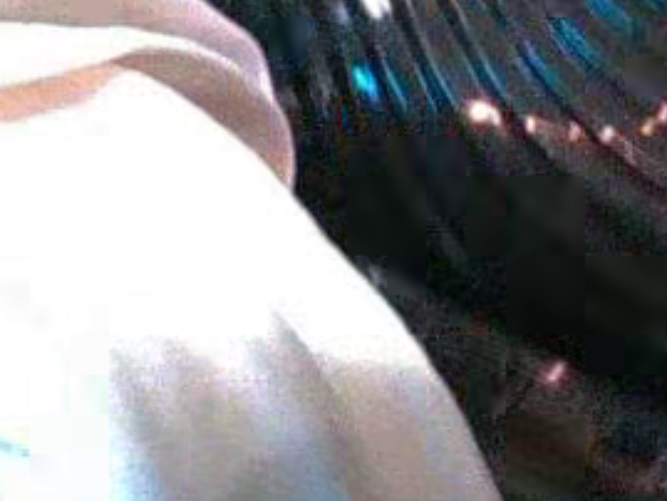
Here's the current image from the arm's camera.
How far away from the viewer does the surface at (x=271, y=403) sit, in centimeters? 7.5 cm.
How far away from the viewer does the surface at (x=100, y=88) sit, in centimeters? 9.1 cm.
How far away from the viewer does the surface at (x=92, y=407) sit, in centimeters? 7.4 cm.
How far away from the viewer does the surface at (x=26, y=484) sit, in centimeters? 7.6 cm.
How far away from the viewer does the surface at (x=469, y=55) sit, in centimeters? 42.9 cm.
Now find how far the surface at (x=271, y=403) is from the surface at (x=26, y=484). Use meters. 0.018 m.
